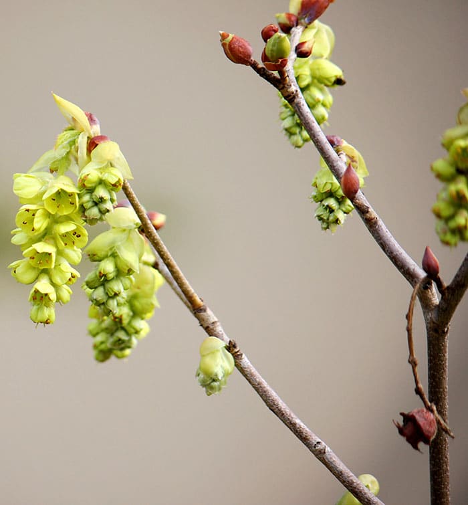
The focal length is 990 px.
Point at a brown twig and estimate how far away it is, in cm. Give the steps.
Position in the image: (414, 360)
Endpoints: (414, 286), (448, 435)
Apparent span = √((448 − 414)² + (435 − 286)²) = 153 px
True span ≈ 3.3 cm
Depth = focal length × true span / apparent span = 990 × 3.3 / 153 = 21.4 cm
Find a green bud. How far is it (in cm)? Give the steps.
Position in the image: (214, 365)
Endpoints: (212, 394), (215, 337)
Apparent span = √((215 − 212)² + (394 − 337)²) = 57 px
True span ≈ 1.4 cm
Depth = focal length × true span / apparent span = 990 × 1.4 / 57 = 24.3 cm
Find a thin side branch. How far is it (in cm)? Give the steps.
Position in the image: (339, 170)
Endpoints: (291, 32), (431, 307)
Apparent span = √((431 − 291)² + (307 − 32)²) = 309 px
True span ≈ 7.3 cm
Depth = focal length × true span / apparent span = 990 × 7.3 / 309 = 23.4 cm
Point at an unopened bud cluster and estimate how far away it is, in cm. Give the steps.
Position in the image: (120, 286)
Endpoints: (118, 357), (124, 207)
Apparent span = √((124 − 118)² + (357 − 207)²) = 150 px
True span ≈ 3.7 cm
Depth = focal length × true span / apparent span = 990 × 3.7 / 150 = 24.4 cm
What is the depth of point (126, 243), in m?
0.239
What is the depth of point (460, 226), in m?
0.186
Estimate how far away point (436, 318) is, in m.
0.223
